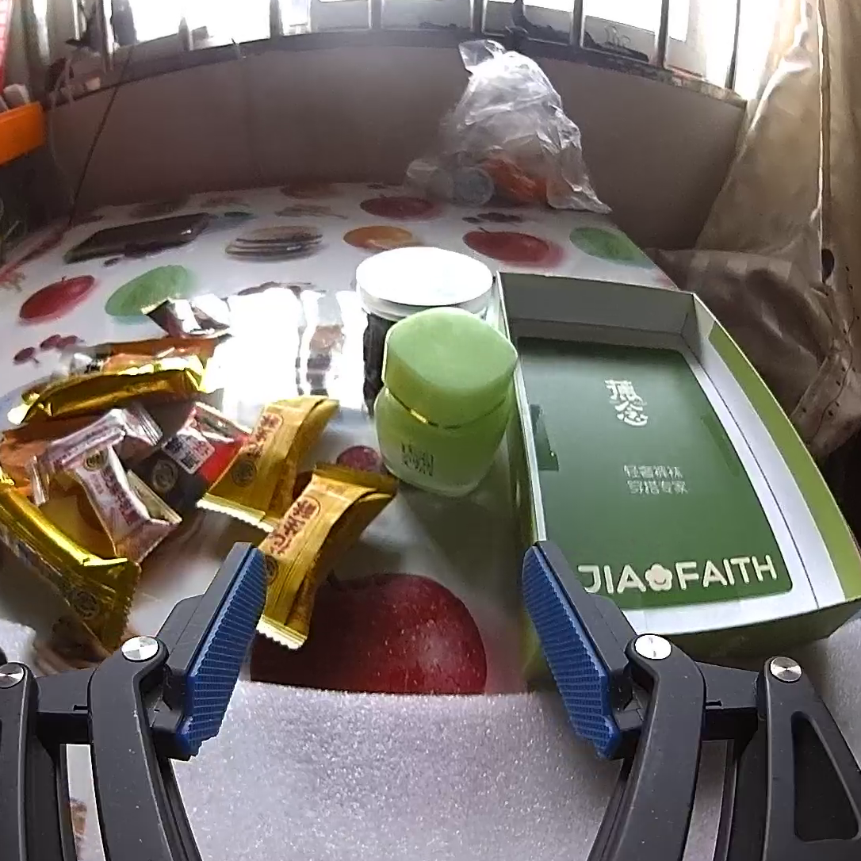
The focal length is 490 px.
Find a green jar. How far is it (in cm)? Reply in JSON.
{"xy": [446, 400], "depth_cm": 17.3}
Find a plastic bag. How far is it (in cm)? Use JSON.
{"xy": [508, 139], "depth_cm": 45.7}
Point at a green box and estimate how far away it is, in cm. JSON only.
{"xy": [658, 461], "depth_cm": 21.6}
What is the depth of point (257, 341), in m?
0.303
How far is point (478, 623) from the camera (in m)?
0.166
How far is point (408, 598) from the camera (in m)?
0.175
